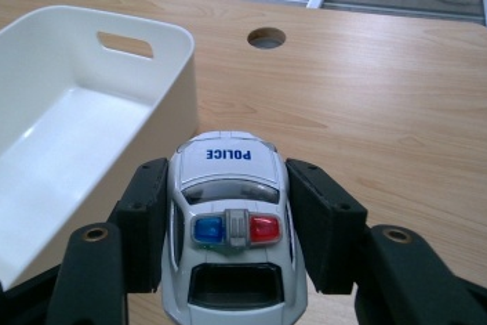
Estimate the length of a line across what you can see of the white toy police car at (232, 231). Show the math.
True span: about 3.6 cm
Opposite edges: (167, 231), (294, 231)
Apparent span = 294 - 167 = 127 px
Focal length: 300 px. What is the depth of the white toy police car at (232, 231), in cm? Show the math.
Depth = focal length * true span / apparent span = 300 * 3.6 / 127 = 8.5 cm
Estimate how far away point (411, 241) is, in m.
0.066
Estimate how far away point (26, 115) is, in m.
0.331
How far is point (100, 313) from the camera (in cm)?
4.8
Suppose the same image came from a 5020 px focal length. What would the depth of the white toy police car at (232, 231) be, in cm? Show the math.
Depth = focal length * true span / apparent span = 5020 * 3.6 / 127 = 142.3 cm
